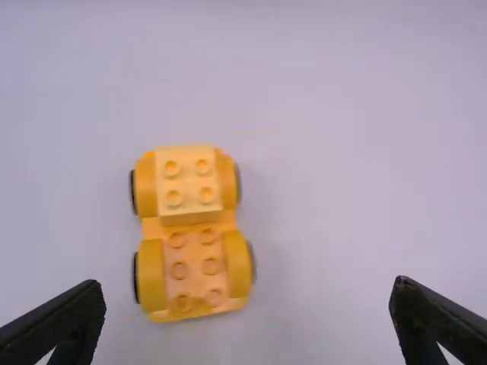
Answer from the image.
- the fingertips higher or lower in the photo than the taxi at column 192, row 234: Lower.
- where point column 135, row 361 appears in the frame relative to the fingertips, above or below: Below.
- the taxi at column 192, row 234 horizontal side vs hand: Left.
